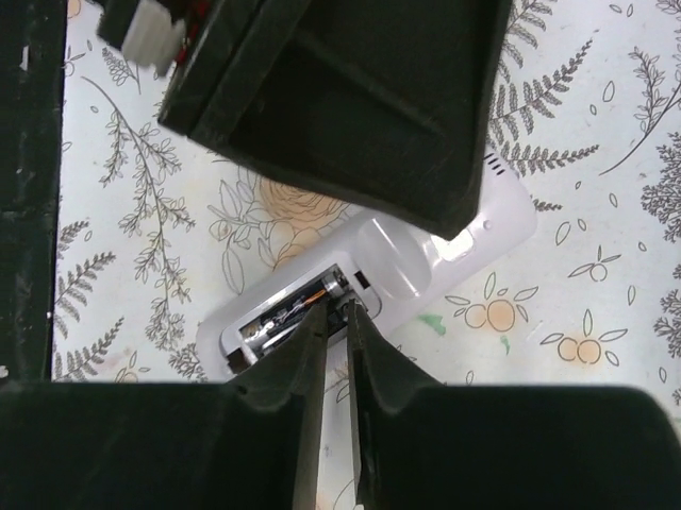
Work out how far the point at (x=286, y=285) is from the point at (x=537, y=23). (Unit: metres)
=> 0.147m
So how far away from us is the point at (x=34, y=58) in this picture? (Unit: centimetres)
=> 19.6cm
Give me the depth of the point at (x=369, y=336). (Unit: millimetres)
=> 114mm
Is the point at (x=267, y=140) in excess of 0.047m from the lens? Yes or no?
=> yes
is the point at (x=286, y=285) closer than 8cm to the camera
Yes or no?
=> no
